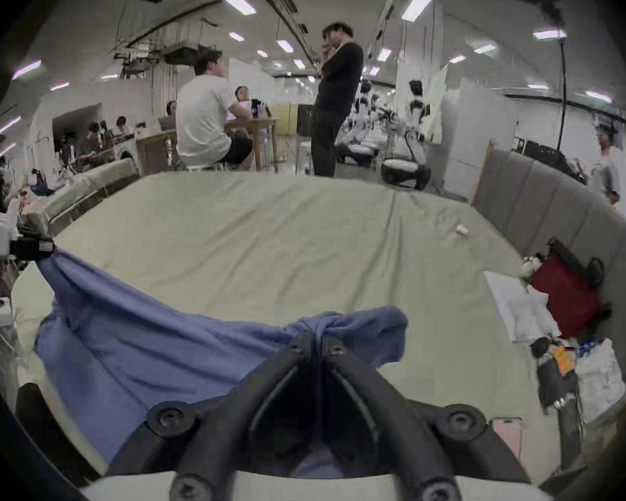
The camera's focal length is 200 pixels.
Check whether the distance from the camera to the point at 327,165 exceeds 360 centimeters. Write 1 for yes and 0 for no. 0
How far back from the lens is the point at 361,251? 45.9 centimeters.
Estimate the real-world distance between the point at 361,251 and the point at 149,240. 56.4 centimeters.
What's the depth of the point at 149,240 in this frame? 44.1 centimeters.
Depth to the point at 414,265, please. 42.6 centimeters.
